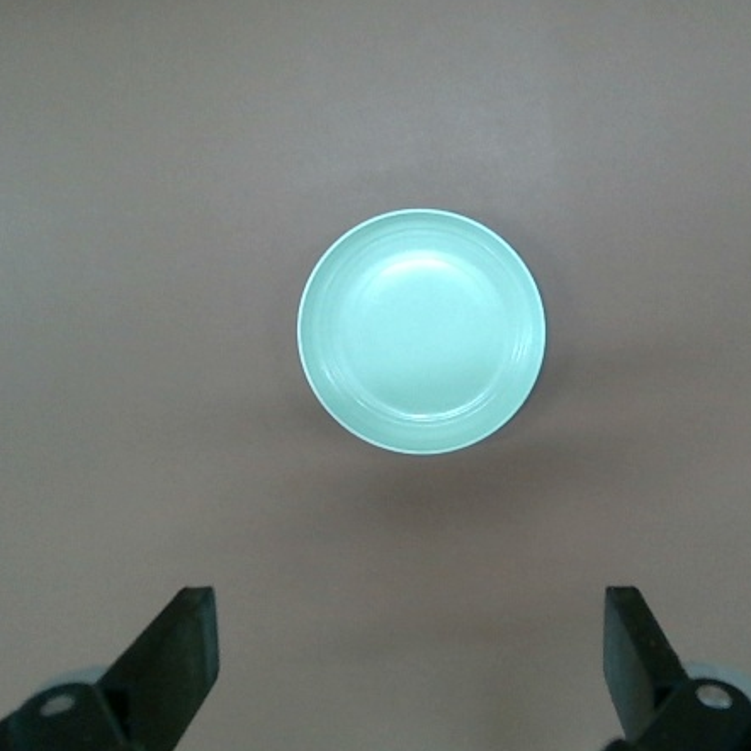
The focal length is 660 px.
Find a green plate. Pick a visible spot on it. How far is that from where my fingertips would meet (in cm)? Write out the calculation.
Where the fingertips would meet: at (412, 601), depth ≈ 16.4 cm
Green plate: at (422, 332), depth ≈ 54.4 cm
Forward = object depth - fingertip depth = 54.4 - 16.4 = 38.0 cm
Right of the fingertips ≈ -1.6 cm
Down from the fingertips ≈ -7.9 cm
Straight-line distance = √(forward² + right² + down²) = √(38.0² + (-1.6)² + (-7.9)²) = 38.8 cm
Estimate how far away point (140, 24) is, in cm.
51.5
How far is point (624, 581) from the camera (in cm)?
58.2
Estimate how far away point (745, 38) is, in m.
0.51
